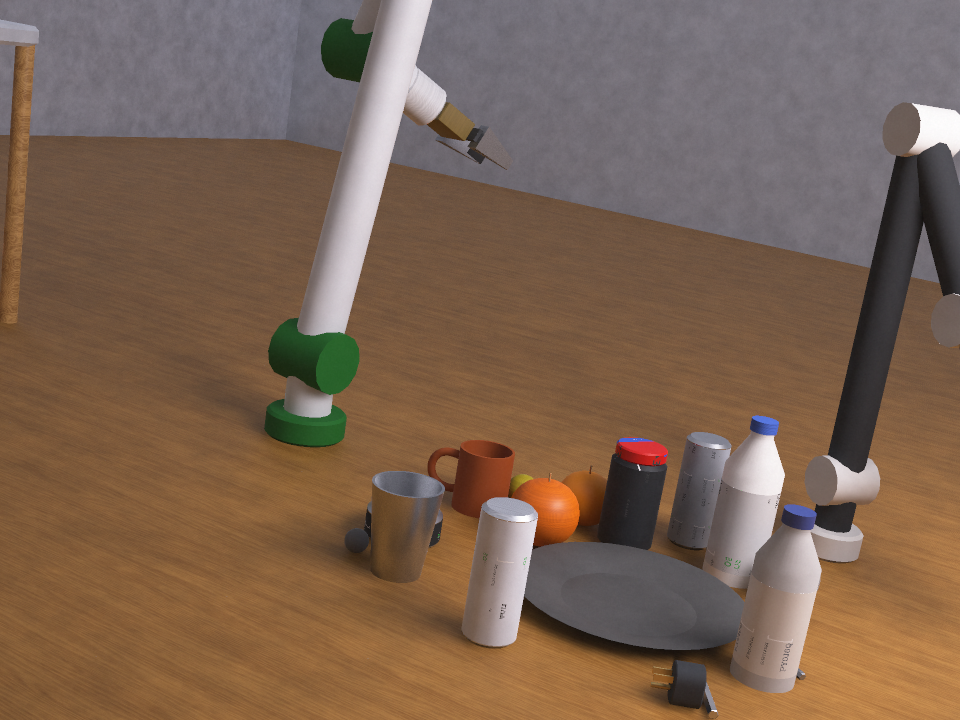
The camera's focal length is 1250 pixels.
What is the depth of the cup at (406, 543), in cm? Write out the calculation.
Real size: about 11.5 cm
Opposite edges: (405, 582), (408, 472)
Apparent size = sqrt((408 - 405)^2 + (582 - 472)^2) = 110 px
Depth = focal length * real size / apparent size = 1250 * 11.5 / 110 = 130.7 cm
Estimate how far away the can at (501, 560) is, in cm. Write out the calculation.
Real size: about 14.1 cm
Opposite edges: (487, 647), (511, 498)
Apparent size = sqrt((511 - 487)^2 + (647 - 498)^2) = 151 px
Depth = focal length * real size / apparent size = 1250 * 14.1 / 151 = 116.7 cm
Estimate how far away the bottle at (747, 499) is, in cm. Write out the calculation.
Real size: about 19.4 cm
Opposite edges: (729, 585), (766, 417)
Apparent size = sqrt((766 - 729)^2 + (585 - 417)^2) = 172 px
Depth = focal length * real size / apparent size = 1250 * 19.4 / 172 = 141.0 cm
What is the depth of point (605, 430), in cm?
192.0
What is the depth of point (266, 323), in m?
2.238
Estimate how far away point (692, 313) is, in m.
2.968
